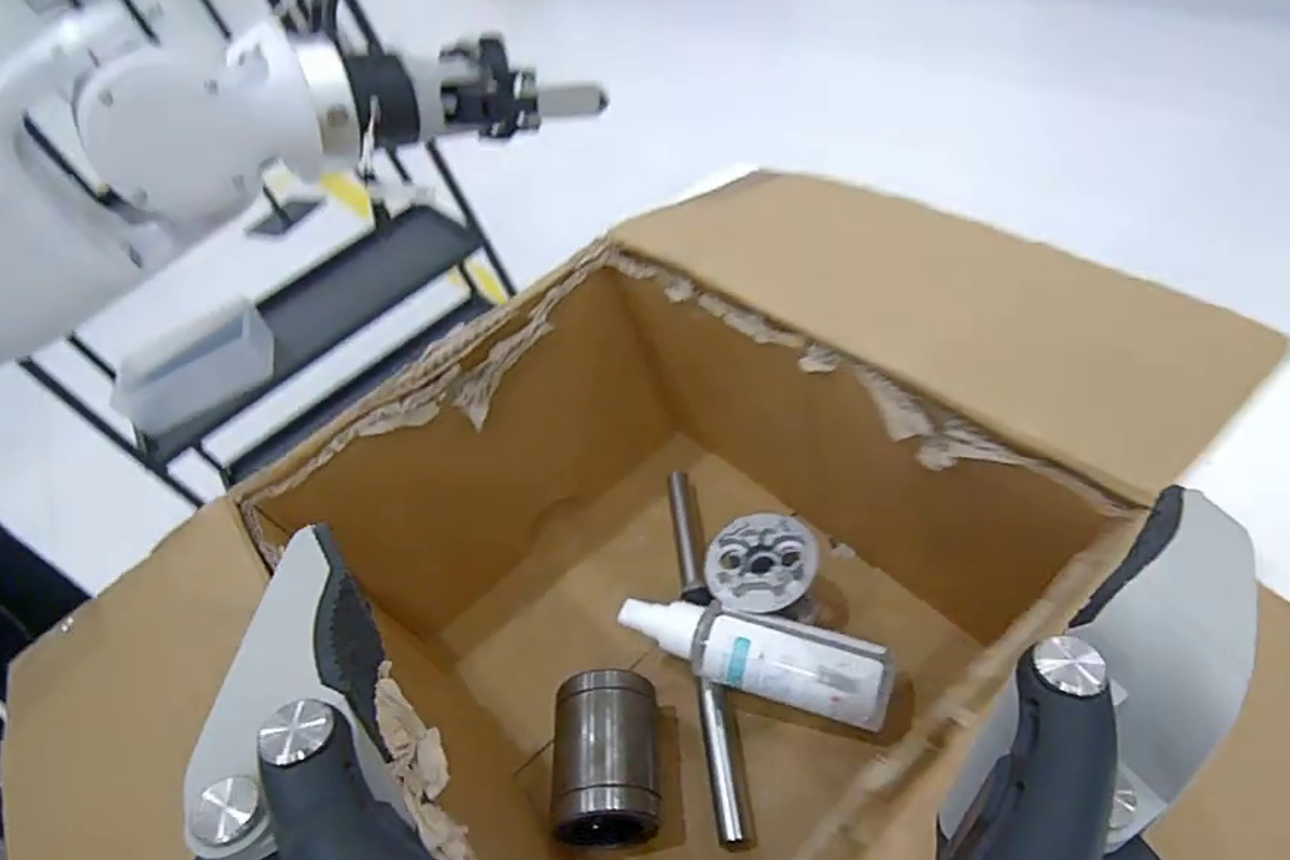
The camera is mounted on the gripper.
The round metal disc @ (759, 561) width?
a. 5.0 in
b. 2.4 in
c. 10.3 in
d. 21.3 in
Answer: b. 2.4 in
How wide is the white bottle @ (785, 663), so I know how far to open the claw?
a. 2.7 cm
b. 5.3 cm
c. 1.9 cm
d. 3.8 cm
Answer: d. 3.8 cm
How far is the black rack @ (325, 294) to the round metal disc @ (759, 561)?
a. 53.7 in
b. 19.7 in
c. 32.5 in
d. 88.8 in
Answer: a. 53.7 in
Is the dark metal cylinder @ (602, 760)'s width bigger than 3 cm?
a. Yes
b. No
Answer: a. Yes
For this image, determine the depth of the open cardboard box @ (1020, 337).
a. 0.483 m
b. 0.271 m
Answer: b. 0.271 m
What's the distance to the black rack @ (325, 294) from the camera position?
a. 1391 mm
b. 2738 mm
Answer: a. 1391 mm
